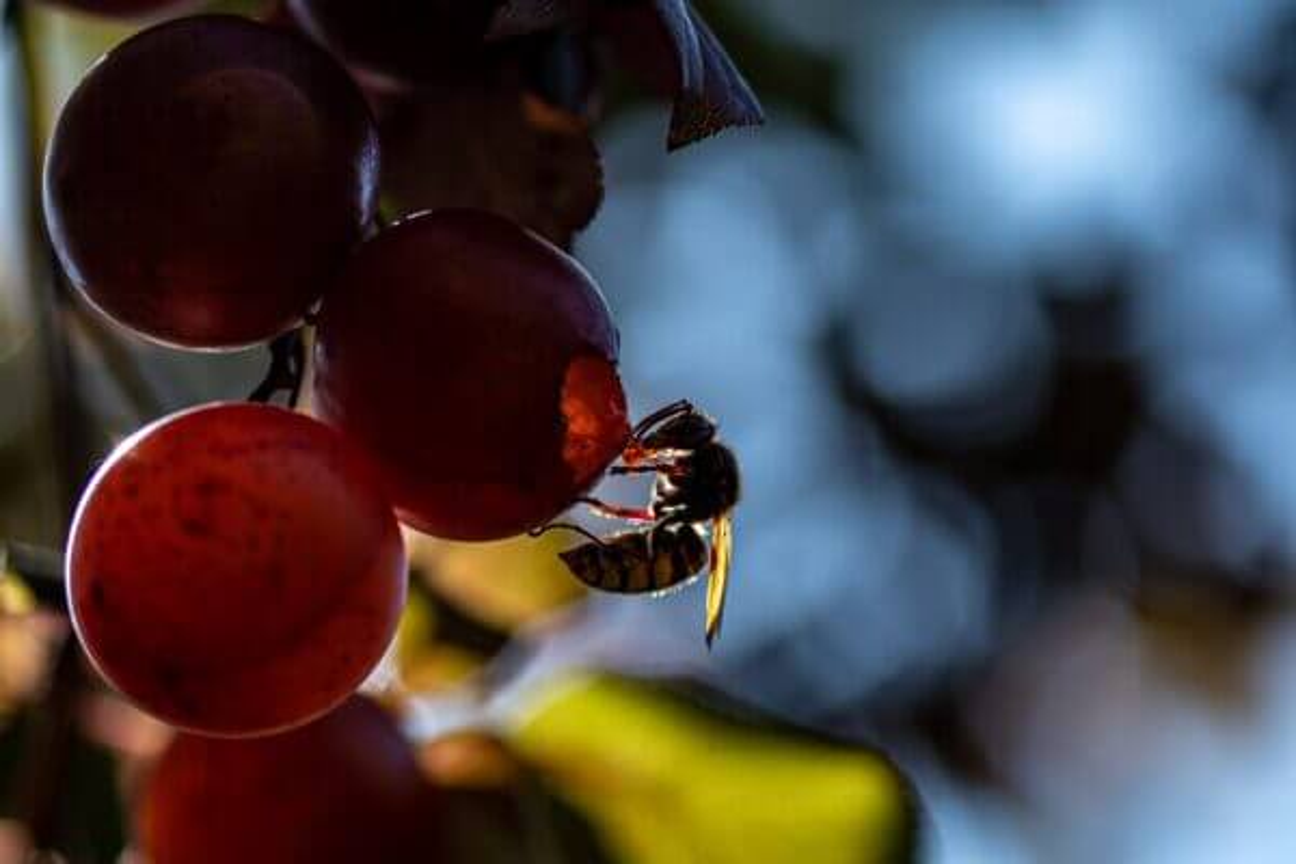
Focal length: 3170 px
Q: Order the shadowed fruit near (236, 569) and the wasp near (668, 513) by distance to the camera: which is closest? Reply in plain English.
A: The shadowed fruit is closer to the camera.
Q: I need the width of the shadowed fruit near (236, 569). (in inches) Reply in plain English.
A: 0.7 inches
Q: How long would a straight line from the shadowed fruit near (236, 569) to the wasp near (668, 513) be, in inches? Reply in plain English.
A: That's roughly 1.6 inches.
